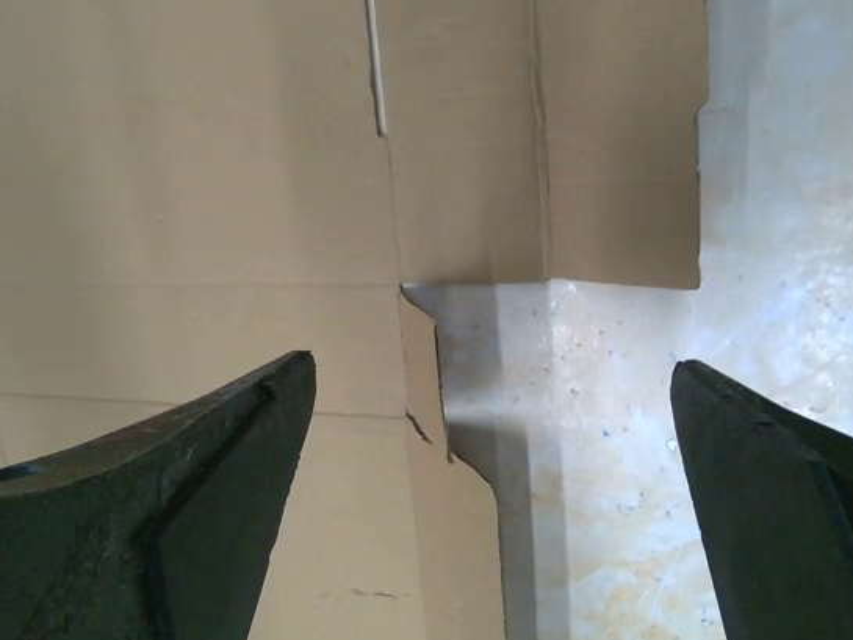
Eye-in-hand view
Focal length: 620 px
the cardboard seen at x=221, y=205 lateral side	Left.
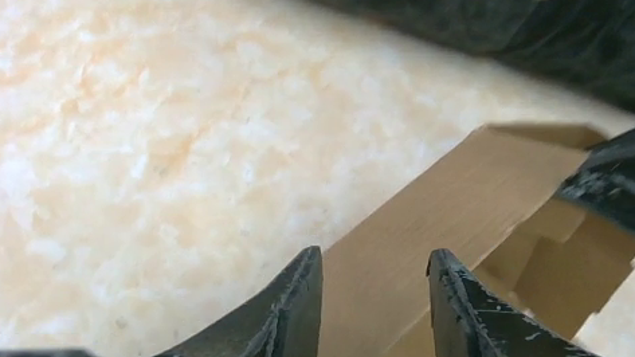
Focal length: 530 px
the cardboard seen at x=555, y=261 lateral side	Right.
